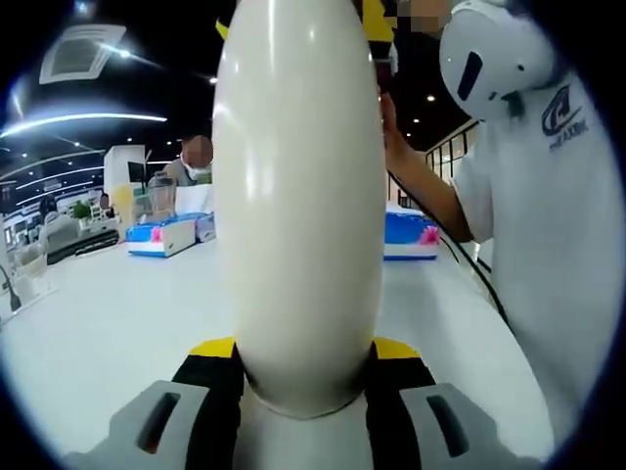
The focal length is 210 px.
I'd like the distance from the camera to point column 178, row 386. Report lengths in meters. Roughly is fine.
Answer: 0.05 meters
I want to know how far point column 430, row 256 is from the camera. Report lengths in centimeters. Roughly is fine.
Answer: 26 centimeters
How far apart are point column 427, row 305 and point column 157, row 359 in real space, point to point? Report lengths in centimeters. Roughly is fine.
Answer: 22 centimeters
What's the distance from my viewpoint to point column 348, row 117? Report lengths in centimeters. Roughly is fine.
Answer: 5 centimeters
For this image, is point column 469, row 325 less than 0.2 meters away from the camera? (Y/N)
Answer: Y
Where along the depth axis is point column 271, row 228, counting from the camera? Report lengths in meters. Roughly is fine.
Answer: 0.05 meters
